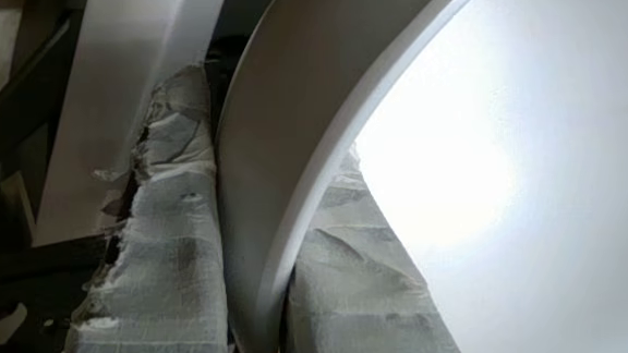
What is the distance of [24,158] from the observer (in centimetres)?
45.7

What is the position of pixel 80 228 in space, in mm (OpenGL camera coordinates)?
(-161, -36, -471)

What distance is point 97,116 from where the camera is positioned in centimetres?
44.8

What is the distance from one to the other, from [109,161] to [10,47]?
24.2 cm

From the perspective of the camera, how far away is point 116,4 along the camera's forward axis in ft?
1.392

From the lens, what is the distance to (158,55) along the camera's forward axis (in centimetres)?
44.1

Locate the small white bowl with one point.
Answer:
[567,118]

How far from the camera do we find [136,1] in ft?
1.395

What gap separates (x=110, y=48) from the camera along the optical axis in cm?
43.4

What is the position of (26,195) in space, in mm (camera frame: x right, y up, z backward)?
(-198, -14, -465)

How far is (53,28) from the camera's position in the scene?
0.434 metres

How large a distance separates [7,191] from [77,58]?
108mm

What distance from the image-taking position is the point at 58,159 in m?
0.455
